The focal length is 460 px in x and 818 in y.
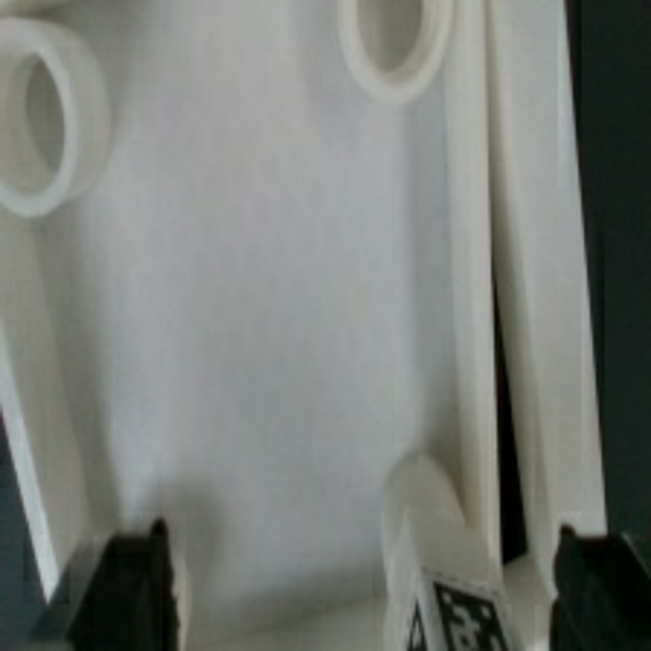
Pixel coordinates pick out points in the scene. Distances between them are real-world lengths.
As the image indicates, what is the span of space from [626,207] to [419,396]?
0.09m

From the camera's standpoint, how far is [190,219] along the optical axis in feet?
0.56

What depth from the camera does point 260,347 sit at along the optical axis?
0.18 m

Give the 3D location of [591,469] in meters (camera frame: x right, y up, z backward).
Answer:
(0.096, -0.031, -0.169)

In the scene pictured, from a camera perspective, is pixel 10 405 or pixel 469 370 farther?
pixel 469 370

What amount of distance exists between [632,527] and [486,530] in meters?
0.09

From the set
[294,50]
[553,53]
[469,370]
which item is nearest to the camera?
[553,53]

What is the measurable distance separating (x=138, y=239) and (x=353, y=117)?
0.08m

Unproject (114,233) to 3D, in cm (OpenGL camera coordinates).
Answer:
(-8.0, 1.8, -17.1)

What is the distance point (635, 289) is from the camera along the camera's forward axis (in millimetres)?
188

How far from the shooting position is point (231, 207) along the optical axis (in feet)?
0.56

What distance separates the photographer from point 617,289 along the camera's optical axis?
0.615 feet

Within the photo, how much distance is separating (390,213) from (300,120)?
0.129ft

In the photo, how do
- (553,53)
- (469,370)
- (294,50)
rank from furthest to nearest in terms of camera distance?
(469,370)
(294,50)
(553,53)

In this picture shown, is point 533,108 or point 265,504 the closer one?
point 533,108

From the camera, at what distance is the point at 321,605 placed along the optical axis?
8.04 inches

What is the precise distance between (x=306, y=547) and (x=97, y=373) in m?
0.09

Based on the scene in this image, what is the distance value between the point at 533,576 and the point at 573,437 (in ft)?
0.16

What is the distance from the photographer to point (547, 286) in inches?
6.14

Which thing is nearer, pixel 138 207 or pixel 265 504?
pixel 138 207

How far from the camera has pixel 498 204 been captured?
6.25 inches

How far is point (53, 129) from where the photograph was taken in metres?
0.16

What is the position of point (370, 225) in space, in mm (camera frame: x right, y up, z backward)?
(16, 21, -176)
